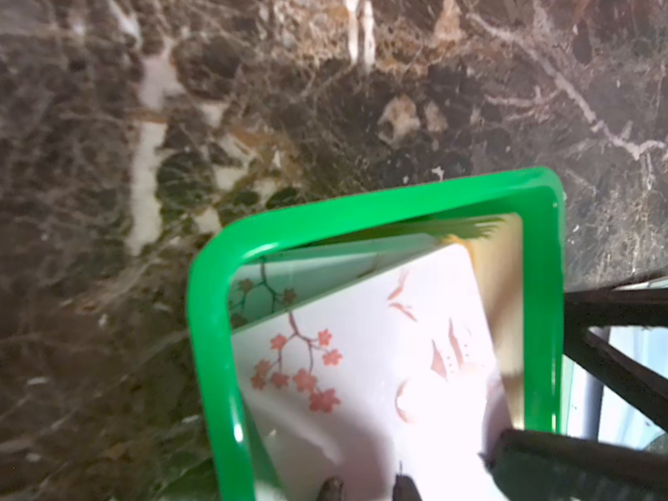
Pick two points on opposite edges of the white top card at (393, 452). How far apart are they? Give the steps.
True span: about 5.4 cm
Opposite edges: (286, 496), (506, 406)
Span in pixels = sqrt((506 - 286)^2 + (496 - 406)^2) = 238 px
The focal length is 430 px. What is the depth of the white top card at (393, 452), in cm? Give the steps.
Distance from the camera = focal length * true span / span in pixels = 430 * 5.4 / 238 = 9.8 cm
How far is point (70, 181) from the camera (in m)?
0.082
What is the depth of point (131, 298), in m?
0.091
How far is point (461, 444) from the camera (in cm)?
9.9
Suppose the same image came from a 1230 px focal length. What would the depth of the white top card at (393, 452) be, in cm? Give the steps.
Distance from the camera = focal length * true span / span in pixels = 1230 * 5.4 / 238 = 27.9 cm
